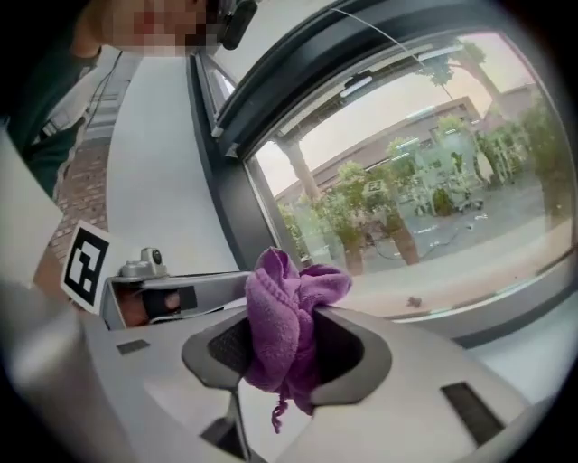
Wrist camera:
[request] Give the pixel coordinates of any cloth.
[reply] (284, 321)
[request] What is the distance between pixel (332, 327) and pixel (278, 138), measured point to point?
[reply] ~15.2 in
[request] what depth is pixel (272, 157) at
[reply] ~13.2 in
